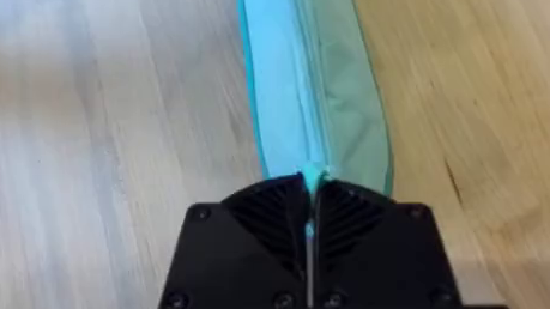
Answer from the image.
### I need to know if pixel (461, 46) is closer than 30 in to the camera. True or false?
True

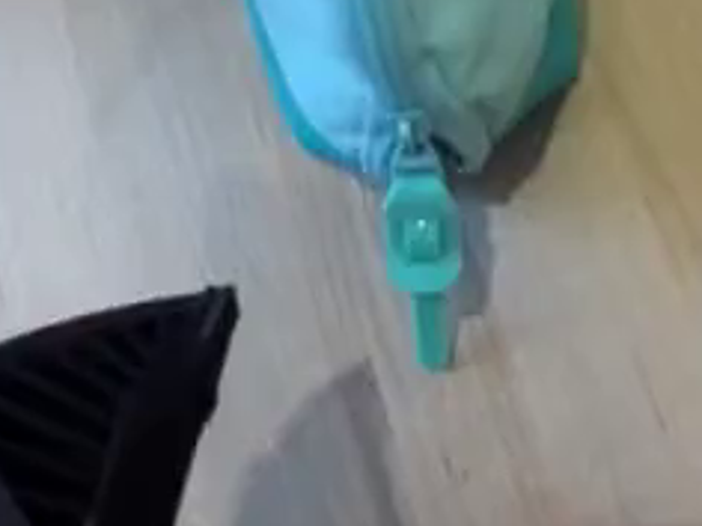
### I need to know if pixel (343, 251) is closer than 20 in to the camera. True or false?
True

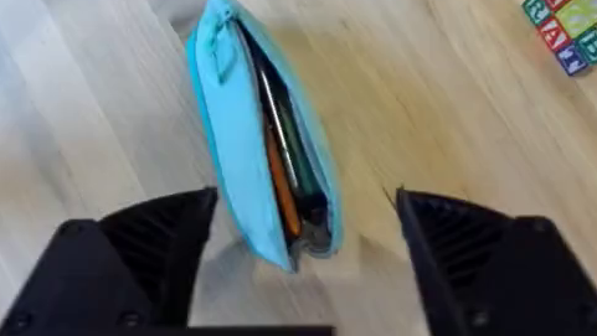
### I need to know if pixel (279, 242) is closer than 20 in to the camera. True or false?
True

